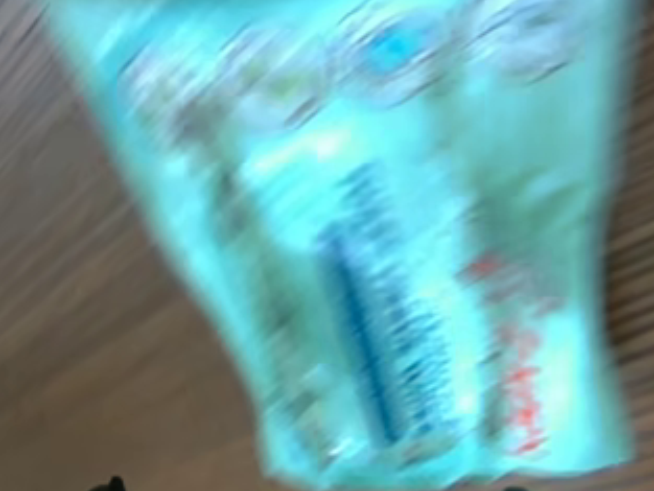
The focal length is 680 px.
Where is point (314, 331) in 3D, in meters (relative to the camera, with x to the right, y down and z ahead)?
(-0.002, 0.016, 0.122)

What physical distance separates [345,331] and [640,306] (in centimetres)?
6.1

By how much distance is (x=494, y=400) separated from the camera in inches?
4.88

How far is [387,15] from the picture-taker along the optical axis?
0.091 metres

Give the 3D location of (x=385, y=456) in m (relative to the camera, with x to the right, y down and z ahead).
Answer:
(0.012, 0.043, 0.136)

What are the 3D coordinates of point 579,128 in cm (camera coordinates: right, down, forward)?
(3.7, -1.7, 10.1)

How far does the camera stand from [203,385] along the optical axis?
0.179 meters

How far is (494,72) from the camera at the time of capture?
0.095 m

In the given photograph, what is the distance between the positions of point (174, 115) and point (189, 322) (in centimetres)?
7.3

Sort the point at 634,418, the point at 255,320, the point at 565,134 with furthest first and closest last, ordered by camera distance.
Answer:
the point at 634,418
the point at 255,320
the point at 565,134

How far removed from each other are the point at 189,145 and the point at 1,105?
0.170 ft

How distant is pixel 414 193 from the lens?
0.342 ft

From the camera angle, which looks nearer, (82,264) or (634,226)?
(634,226)

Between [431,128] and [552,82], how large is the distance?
1.8cm

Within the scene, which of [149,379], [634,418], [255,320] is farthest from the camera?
[149,379]

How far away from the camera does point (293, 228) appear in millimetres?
111

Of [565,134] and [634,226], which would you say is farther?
[634,226]

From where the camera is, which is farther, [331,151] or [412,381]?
[412,381]

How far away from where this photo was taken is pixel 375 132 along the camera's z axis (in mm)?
99

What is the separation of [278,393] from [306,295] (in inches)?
1.00

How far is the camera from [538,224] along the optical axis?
0.352ft

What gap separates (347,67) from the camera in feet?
0.311

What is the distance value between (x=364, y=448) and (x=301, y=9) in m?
0.085
